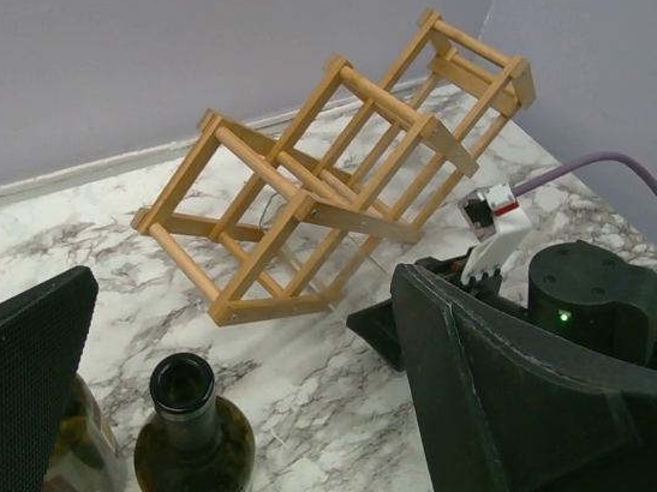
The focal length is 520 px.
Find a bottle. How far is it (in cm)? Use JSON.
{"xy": [193, 443], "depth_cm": 26.7}
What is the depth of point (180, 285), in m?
0.605
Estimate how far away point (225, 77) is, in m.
0.727
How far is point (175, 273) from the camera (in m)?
0.616
